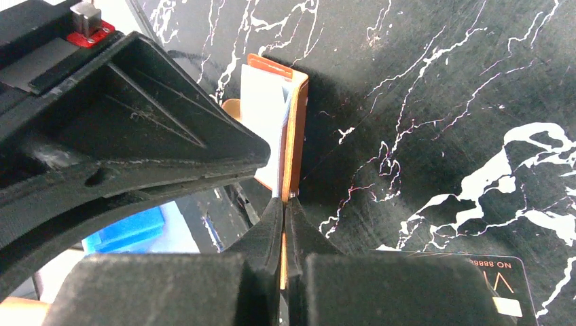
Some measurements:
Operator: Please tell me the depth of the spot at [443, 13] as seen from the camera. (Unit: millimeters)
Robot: Maybe 141mm.
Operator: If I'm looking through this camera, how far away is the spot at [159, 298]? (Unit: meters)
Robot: I'd estimate 0.031m.
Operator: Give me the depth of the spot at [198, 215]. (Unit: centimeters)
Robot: Looks like 37.9cm.
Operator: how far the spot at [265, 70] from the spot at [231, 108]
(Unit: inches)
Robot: Straight line: 2.3in.
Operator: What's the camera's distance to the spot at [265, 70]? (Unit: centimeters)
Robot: Roughly 22.2cm.
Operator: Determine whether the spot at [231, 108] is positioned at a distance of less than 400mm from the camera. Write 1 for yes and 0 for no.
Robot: 1
